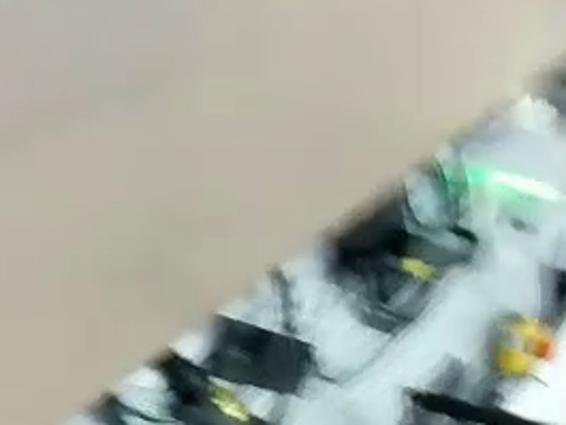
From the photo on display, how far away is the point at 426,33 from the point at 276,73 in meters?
0.197

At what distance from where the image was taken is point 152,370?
0.658 meters

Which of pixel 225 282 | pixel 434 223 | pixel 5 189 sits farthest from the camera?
pixel 434 223

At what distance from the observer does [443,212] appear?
1.015 m

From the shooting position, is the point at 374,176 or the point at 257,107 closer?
the point at 257,107

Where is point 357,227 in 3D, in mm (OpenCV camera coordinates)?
(83, 16, 857)

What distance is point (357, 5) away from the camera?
1.966 feet

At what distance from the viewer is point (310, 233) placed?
1.936ft

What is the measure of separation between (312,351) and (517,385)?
517 mm

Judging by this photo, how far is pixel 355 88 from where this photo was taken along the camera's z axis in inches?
23.97

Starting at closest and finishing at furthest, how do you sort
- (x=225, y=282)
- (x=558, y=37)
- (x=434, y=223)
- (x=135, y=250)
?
(x=135, y=250) < (x=225, y=282) < (x=558, y=37) < (x=434, y=223)

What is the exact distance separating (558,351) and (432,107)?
0.720 metres

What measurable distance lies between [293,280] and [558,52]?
43.3 cm

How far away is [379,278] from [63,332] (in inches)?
20.25

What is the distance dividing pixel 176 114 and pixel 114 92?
0.050 meters

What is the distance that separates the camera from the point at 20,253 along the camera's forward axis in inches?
16.02

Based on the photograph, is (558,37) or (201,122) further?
(558,37)

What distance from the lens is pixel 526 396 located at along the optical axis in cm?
118.1

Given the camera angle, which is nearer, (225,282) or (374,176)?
(225,282)

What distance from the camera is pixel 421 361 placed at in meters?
1.030

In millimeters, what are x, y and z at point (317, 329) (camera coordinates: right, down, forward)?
(39, 129, 848)

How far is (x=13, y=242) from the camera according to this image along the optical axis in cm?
40.3

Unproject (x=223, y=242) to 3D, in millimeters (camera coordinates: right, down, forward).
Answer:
(-40, 20, 522)
